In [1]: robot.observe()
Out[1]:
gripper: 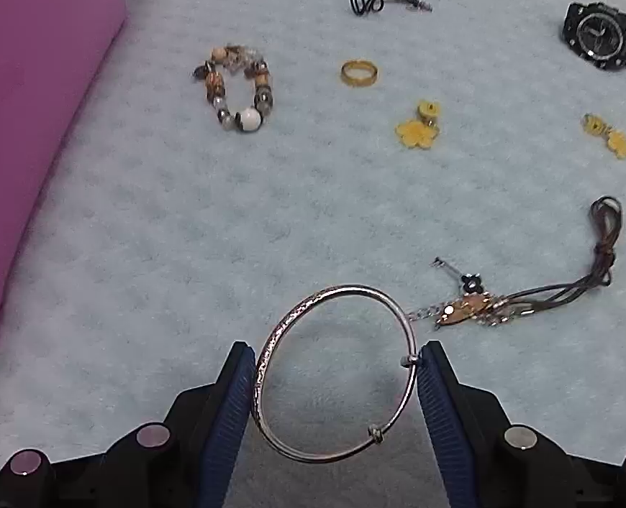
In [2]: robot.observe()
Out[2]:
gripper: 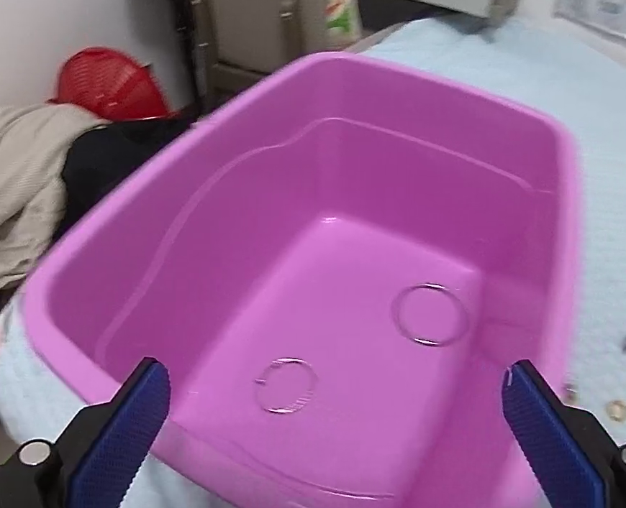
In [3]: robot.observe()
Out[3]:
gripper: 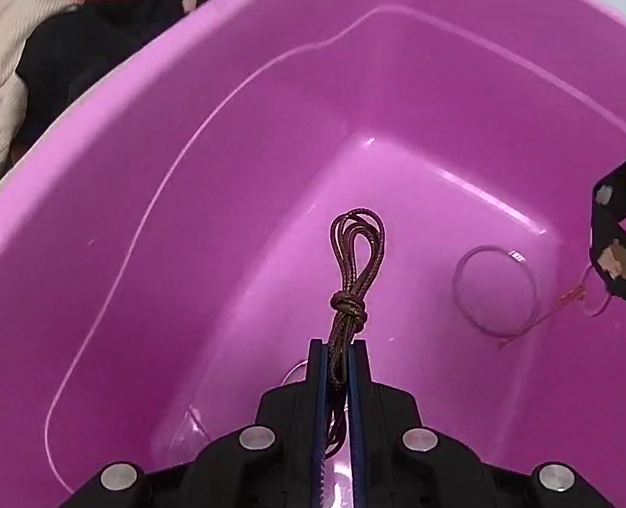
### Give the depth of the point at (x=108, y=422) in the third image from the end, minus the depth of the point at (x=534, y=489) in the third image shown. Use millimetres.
83 mm.

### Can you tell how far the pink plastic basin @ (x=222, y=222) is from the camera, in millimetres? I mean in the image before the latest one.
332 mm.

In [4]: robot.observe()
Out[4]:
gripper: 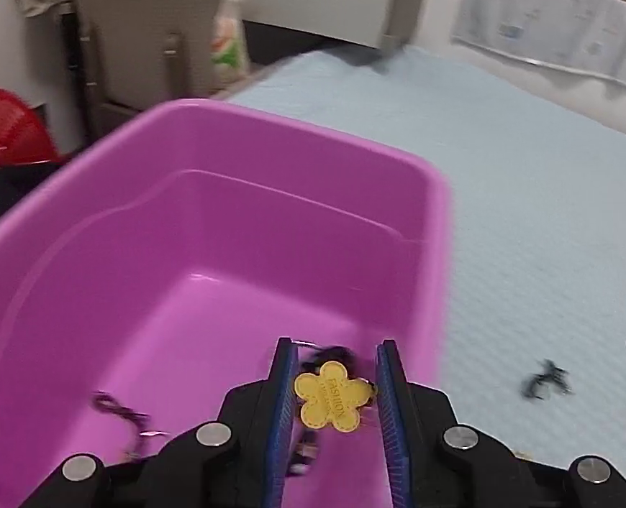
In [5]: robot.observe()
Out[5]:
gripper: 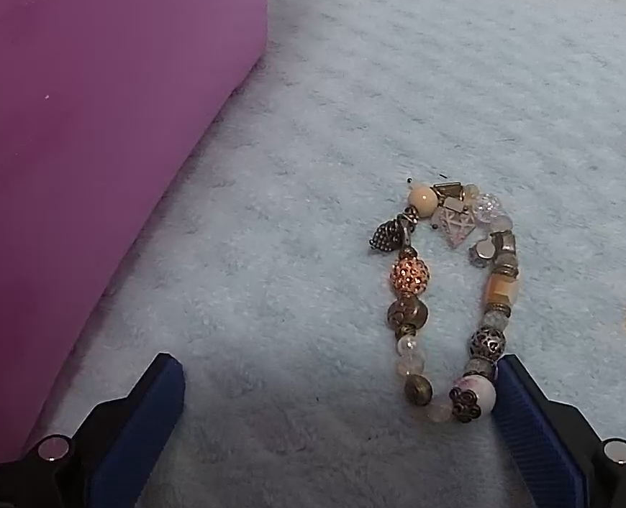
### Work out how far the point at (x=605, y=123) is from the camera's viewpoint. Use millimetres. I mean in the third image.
240 mm.

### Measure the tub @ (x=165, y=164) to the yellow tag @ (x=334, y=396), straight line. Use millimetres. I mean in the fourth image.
303 mm.

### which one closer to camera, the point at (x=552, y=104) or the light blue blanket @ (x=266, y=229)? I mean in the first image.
The light blue blanket @ (x=266, y=229).

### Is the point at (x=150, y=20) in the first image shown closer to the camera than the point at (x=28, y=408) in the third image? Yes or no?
No.

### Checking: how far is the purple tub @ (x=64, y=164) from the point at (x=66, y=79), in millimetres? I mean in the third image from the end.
541 mm.

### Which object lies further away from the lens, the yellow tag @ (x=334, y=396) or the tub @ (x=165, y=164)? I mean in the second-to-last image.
The tub.

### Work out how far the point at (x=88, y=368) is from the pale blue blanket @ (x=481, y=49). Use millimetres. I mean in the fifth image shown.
216 mm.

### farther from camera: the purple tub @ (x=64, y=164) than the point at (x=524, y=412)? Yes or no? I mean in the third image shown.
No.

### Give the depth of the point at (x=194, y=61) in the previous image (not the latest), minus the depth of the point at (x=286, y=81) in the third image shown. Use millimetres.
617 mm.

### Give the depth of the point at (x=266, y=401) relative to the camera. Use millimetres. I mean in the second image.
346 mm.

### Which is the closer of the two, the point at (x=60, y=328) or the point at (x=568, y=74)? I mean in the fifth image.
The point at (x=60, y=328).

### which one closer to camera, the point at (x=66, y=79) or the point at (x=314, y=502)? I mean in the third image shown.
The point at (x=314, y=502).

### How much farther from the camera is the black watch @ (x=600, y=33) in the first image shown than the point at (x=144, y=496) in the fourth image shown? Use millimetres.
188 mm.

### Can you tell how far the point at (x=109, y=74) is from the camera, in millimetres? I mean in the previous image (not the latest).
917 mm.

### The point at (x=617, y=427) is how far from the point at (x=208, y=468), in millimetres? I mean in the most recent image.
110 mm.

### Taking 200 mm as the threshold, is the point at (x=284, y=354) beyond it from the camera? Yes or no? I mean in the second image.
Yes.

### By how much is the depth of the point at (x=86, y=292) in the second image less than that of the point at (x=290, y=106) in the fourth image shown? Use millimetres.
554 mm.

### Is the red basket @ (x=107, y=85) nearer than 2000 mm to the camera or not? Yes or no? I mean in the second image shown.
Yes.

